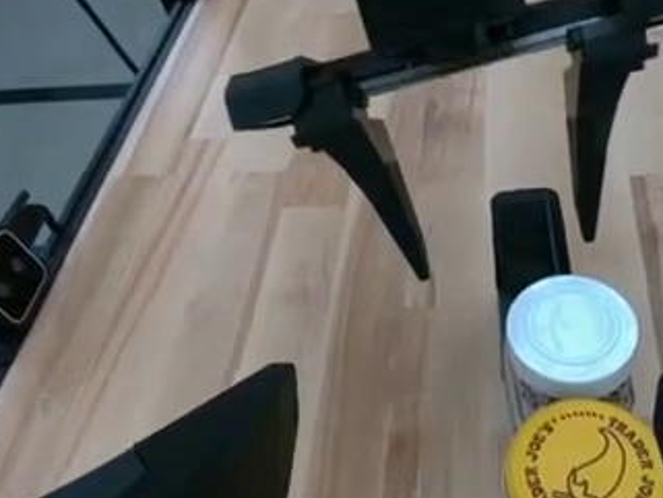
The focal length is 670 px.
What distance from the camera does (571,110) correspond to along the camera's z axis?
25.6 centimetres

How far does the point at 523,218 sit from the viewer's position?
29.0 centimetres

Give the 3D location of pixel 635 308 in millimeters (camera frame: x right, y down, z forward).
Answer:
(163, 32, 339)

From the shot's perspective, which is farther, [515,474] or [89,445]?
[89,445]

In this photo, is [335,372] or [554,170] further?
[554,170]

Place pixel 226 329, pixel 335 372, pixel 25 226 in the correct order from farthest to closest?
pixel 25 226, pixel 226 329, pixel 335 372

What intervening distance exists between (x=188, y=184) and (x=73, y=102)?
176.1 cm

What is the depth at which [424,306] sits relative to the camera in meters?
0.372

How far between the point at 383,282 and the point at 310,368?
0.068 metres

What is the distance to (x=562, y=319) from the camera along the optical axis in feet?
0.731

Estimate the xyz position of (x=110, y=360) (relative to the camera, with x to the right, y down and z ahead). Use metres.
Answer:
(-0.125, 0.065, 0.398)

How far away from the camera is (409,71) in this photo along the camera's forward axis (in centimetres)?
26.4

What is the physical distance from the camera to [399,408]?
335mm

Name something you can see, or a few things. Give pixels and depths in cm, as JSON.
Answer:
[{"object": "yellow-topped jar", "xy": [585, 480], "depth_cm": 18.3}]

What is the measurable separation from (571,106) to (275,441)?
210mm

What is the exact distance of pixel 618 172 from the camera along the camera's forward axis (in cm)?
40.5

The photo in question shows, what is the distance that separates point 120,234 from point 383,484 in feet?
0.843

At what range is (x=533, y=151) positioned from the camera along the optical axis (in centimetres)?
43.2
